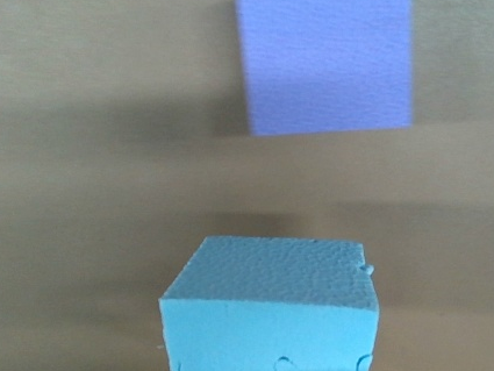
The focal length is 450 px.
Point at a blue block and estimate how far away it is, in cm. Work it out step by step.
Location: (270, 318)
Edges: (170, 362), (368, 366)
Size in pixels = √((368 - 170)² + (366 - 362)²) = 198 px
Physical size ≈ 5.5 cm
Depth = focal length × physical size / size in pixels = 450 × 5.5 / 198 = 12.5 cm
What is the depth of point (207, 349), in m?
0.122
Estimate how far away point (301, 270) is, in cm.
14.1
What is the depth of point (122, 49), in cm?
21.4
